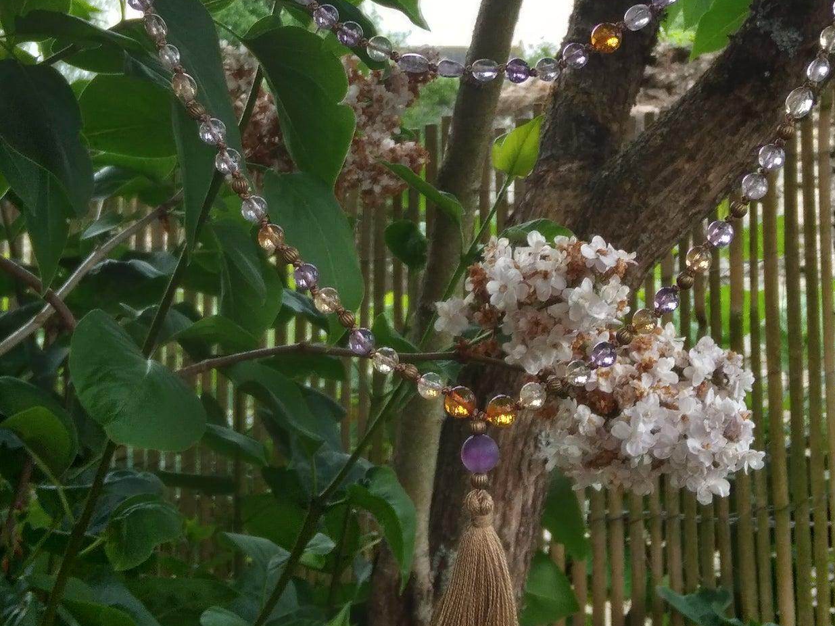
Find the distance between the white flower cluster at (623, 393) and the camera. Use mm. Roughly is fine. 595mm
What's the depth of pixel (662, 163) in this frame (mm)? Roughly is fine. 781mm
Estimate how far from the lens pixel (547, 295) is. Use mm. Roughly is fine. 596mm
